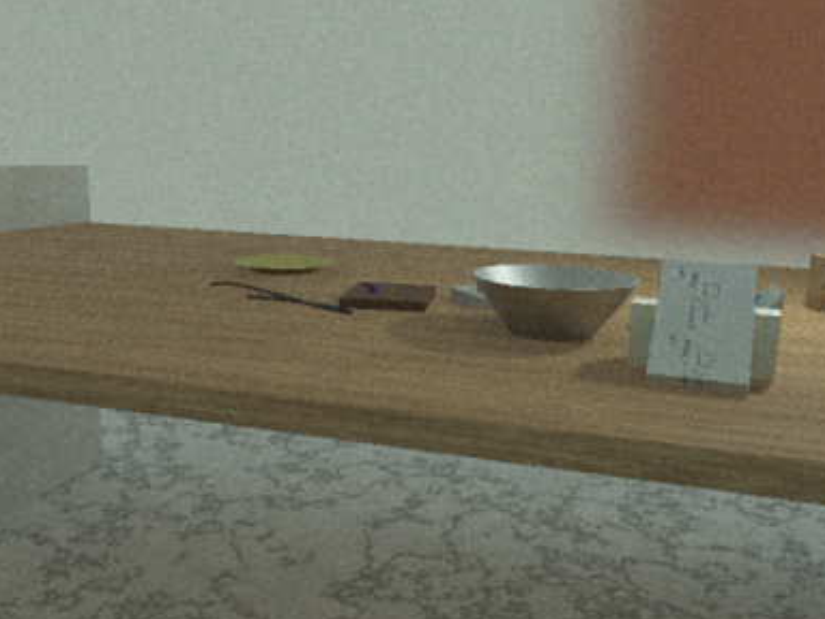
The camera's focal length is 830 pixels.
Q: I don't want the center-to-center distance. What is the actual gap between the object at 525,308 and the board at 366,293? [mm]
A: 89
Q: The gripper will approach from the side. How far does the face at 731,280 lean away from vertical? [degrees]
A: 47
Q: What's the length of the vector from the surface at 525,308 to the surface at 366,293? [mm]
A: 264
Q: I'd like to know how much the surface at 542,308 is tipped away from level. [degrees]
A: 55
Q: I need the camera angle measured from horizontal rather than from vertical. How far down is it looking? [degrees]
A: 11
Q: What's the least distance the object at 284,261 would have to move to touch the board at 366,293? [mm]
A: 132
